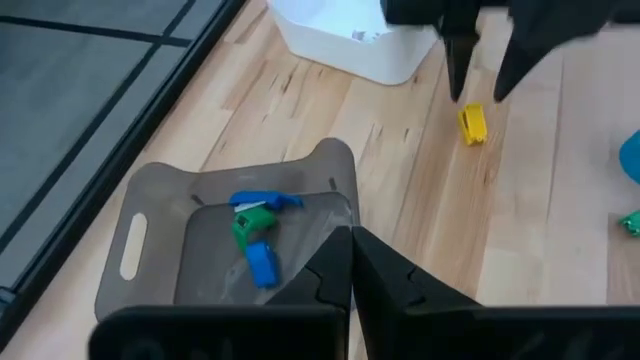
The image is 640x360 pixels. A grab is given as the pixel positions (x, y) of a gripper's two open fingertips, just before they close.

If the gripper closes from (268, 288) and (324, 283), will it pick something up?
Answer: No

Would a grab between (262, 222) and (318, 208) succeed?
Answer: No

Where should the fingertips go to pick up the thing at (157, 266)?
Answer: [[217, 226], [297, 219]]

